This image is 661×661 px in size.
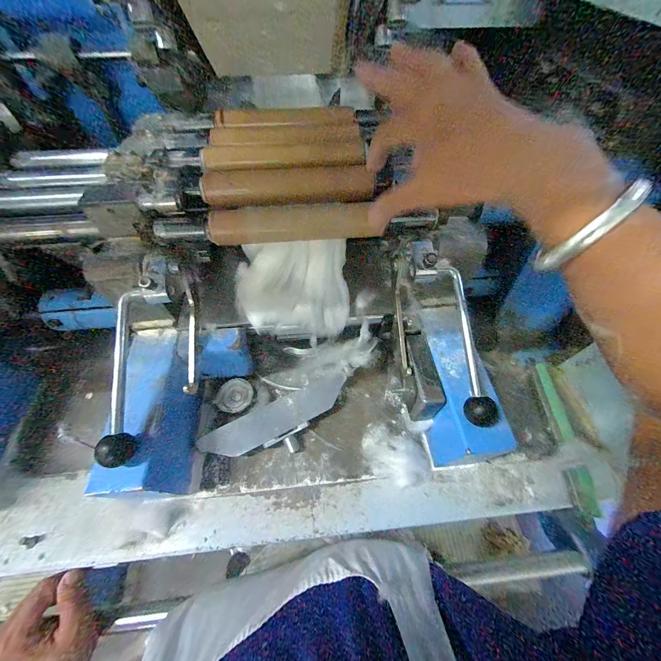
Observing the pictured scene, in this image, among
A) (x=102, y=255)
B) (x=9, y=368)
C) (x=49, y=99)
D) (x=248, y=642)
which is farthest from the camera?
(x=49, y=99)

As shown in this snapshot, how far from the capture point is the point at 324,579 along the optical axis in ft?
0.813

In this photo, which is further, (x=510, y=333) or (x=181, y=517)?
(x=510, y=333)

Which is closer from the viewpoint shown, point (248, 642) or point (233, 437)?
point (248, 642)

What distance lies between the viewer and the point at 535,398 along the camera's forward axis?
0.382 metres

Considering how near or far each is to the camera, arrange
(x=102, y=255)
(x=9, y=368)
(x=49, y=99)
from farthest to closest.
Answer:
(x=49, y=99)
(x=9, y=368)
(x=102, y=255)

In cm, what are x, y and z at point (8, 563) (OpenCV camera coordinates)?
(-32.8, 23.8, 28.8)

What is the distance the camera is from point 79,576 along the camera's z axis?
0.311 meters

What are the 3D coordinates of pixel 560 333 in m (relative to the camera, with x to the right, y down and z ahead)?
(0.319, 0.005, 0.391)

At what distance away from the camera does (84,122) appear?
0.496 meters

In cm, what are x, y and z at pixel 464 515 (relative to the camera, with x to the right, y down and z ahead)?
(15.0, 20.7, 31.6)

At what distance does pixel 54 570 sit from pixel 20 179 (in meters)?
0.453

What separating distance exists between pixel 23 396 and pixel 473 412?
0.533 m

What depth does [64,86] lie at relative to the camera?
1.464 ft

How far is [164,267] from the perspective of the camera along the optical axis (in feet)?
0.903

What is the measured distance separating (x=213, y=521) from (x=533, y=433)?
39.6 cm

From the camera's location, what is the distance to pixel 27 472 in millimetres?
339

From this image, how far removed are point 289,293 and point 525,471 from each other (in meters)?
0.352

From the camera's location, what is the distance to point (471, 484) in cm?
32.8

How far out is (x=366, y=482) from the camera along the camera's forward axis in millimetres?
328

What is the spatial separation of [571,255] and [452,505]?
284 mm

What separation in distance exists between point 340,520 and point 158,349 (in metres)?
0.276

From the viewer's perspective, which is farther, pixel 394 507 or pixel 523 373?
pixel 523 373
